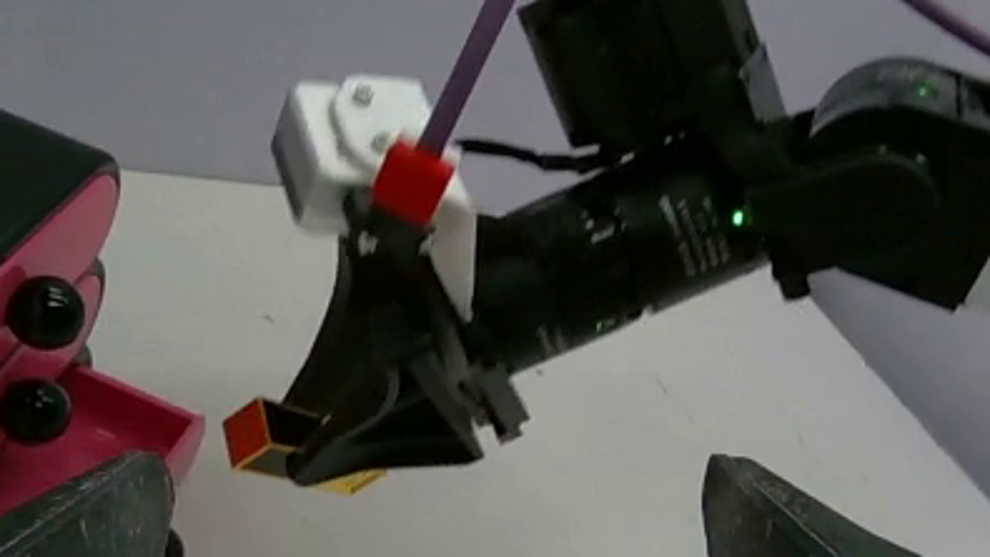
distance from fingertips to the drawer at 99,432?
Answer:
42.9 cm
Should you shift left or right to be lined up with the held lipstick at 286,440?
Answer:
left
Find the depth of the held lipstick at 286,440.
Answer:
39.5 cm
